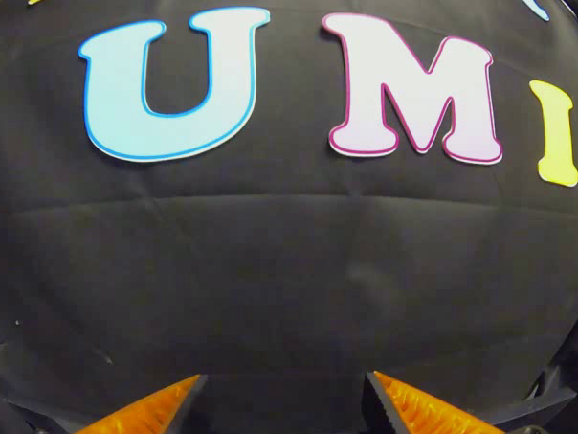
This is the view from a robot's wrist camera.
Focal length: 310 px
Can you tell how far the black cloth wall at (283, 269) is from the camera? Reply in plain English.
Along the camera's viewing axis, the black cloth wall at (283, 269) is 0.501 metres out.
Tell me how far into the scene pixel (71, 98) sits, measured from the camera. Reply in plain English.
Measured from the camera, pixel (71, 98) is 0.397 metres away.
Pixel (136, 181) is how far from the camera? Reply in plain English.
Pixel (136, 181) appears at a camera distance of 0.441 metres.
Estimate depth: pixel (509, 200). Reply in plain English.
The range from the camera to pixel (509, 200) is 0.540 metres.
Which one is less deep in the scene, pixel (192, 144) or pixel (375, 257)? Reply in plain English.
Out of pixel (192, 144) and pixel (375, 257), closest to the camera is pixel (192, 144).
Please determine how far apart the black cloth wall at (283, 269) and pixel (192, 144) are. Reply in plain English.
Straight-line distance, the black cloth wall at (283, 269) to pixel (192, 144): 0.268 metres.
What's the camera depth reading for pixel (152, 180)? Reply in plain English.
In this image, the depth of pixel (152, 180) is roughly 0.446 metres.
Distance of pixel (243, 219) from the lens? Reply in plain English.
The distance from the camera to pixel (243, 219) is 0.478 metres.
